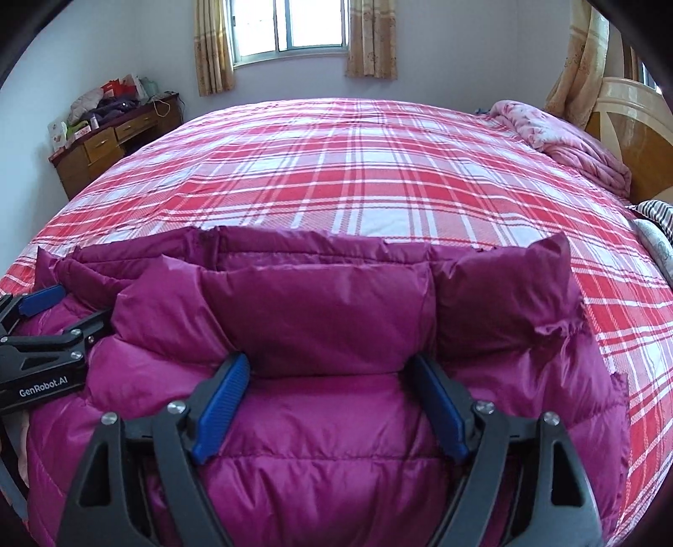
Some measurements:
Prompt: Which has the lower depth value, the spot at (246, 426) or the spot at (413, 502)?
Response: spot at (413, 502)

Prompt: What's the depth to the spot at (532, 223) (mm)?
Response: 210

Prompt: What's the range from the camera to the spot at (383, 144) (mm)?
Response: 358

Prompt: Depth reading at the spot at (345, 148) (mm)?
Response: 345

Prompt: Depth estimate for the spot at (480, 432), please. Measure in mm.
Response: 63

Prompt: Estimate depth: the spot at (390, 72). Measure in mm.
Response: 1185

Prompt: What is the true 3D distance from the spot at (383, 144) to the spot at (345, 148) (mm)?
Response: 66

